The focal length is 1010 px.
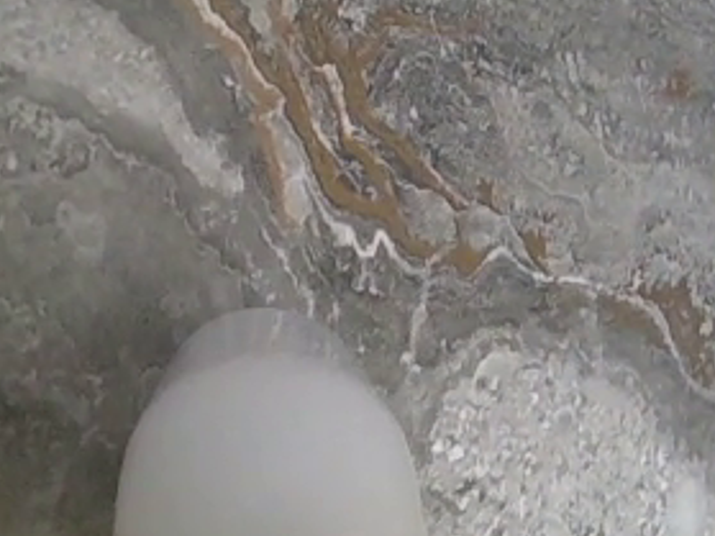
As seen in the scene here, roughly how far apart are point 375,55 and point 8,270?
6.0cm

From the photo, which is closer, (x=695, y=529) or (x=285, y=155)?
(x=285, y=155)

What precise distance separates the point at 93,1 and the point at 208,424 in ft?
0.19

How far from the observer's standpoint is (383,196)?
140mm

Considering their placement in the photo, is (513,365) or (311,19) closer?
(311,19)

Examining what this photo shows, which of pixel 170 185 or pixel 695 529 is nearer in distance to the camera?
pixel 170 185

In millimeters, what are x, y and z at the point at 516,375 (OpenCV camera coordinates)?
(24, 16, 159)

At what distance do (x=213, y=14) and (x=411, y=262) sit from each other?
0.04 metres

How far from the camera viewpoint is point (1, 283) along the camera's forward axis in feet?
0.34

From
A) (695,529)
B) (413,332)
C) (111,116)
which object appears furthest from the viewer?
(695,529)

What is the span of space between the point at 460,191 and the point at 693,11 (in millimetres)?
71

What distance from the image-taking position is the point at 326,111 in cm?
13.3

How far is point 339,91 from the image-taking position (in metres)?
0.13

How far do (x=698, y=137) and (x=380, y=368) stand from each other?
87 mm

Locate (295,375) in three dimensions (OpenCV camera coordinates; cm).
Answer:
(-0.5, 0.9, 8.2)

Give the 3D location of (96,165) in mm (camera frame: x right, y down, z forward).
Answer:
(-29, -12, 110)

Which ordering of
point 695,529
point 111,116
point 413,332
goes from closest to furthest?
point 111,116
point 413,332
point 695,529

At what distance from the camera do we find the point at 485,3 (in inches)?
6.04

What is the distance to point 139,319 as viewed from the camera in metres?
0.11

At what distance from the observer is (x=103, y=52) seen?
111mm

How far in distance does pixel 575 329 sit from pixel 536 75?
41mm

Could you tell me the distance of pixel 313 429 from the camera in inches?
3.04

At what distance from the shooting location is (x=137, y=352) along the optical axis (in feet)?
0.38
